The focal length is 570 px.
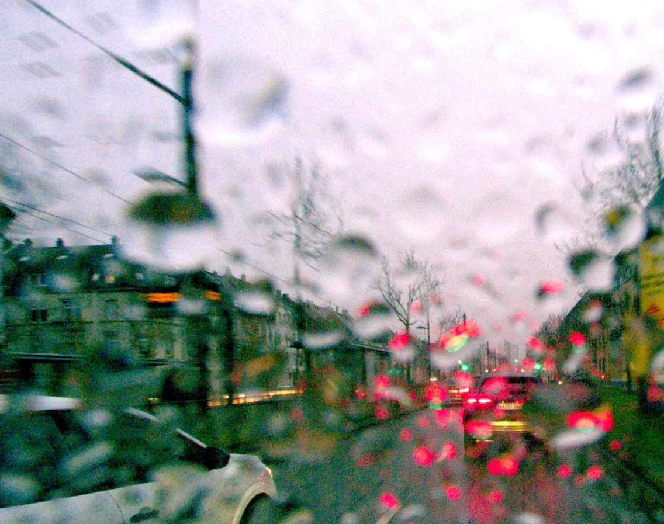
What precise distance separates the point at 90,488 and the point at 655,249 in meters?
9.81

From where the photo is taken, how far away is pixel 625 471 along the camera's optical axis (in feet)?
22.9

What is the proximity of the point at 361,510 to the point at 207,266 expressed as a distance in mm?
5754

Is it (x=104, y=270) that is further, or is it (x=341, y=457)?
(x=104, y=270)

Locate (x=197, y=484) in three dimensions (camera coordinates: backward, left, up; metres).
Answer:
(-3.88, 0.84, -1.42)

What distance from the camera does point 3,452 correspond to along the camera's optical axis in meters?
2.76

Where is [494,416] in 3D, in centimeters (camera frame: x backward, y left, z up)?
(-974, -286, -269)

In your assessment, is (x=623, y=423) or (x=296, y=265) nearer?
(x=623, y=423)

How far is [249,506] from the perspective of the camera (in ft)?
12.9

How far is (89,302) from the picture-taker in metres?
67.3

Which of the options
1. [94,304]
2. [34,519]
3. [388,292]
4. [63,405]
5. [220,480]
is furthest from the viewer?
[94,304]

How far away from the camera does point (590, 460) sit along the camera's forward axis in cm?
884

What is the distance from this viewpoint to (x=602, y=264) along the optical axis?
707 inches

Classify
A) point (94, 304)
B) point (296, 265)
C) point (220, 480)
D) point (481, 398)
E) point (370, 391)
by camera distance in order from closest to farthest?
point (220, 480) → point (481, 398) → point (296, 265) → point (370, 391) → point (94, 304)

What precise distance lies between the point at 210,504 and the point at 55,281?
70376 millimetres

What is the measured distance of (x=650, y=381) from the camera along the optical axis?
373 inches

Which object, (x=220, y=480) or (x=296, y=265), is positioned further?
(x=296, y=265)

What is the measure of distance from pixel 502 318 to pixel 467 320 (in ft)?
152

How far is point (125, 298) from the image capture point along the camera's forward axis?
2621 inches

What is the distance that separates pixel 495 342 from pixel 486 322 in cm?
40

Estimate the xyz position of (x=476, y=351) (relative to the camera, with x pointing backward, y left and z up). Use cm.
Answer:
(-1001, -258, -152)

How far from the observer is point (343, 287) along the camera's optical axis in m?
17.9

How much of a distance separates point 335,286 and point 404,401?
34.4 feet
